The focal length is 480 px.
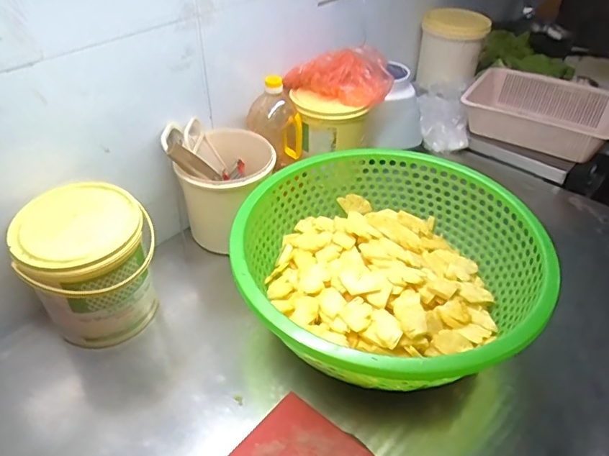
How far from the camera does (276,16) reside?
1.06 meters

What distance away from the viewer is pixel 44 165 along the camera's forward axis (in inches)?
28.44

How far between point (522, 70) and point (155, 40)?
2.974 ft

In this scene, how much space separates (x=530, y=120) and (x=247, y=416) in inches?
34.85

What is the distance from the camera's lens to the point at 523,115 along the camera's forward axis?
1.11 meters

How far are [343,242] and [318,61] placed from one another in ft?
1.25

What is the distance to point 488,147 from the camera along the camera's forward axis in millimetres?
1164

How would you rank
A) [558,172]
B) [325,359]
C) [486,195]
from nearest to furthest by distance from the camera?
[325,359] < [486,195] < [558,172]

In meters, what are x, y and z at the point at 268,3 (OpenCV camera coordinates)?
(-0.077, -0.485, 1.047)

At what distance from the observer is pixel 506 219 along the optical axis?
0.79m

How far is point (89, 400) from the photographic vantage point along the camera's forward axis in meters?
0.69

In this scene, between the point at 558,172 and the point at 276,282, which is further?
the point at 558,172

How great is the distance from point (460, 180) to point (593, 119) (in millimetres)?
779

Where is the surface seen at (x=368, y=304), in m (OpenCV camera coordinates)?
(0.092, 0.110, 0.695)

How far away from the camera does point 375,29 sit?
4.418 feet

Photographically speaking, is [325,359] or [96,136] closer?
[325,359]

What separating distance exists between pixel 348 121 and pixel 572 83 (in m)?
0.65

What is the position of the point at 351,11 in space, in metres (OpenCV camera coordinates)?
(0.100, -0.459, 1.029)

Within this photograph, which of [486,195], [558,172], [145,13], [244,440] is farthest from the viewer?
[558,172]

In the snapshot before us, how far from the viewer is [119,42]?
2.391 feet

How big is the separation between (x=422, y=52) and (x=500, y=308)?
2.623 feet

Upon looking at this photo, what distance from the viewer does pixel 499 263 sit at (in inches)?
31.78
